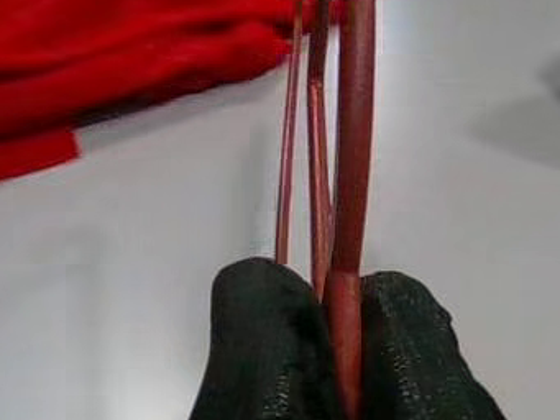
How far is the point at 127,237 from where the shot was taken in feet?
1.010

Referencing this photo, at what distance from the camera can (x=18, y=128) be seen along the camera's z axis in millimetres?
365

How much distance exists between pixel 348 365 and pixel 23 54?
34.1cm

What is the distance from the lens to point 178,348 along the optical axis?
24.8cm

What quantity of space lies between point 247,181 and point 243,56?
123 millimetres

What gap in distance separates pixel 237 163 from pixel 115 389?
15.9cm

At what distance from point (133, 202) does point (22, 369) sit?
111mm

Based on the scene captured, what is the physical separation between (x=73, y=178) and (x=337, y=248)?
11.72 inches

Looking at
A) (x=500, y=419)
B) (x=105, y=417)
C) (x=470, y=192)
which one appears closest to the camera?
(x=500, y=419)

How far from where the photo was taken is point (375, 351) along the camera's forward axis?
73 millimetres

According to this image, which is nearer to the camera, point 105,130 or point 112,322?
point 112,322

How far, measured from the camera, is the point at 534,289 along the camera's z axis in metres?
0.267

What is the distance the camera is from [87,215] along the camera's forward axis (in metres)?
0.323

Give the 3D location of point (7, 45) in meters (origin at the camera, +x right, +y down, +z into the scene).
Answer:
(-0.148, -0.090, 0.366)

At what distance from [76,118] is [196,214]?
12.7cm

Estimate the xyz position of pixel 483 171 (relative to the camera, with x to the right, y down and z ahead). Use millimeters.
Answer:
(106, -20, 348)

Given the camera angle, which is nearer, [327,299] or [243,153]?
[327,299]

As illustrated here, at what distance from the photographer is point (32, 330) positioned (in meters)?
0.259

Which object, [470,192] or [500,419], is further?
[470,192]

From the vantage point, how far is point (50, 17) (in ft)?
1.279

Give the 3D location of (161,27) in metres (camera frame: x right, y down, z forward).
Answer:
(-0.072, -0.111, 0.412)

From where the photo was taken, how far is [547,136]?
1.237 ft

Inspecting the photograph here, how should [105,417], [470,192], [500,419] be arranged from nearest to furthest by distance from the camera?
[500,419]
[105,417]
[470,192]
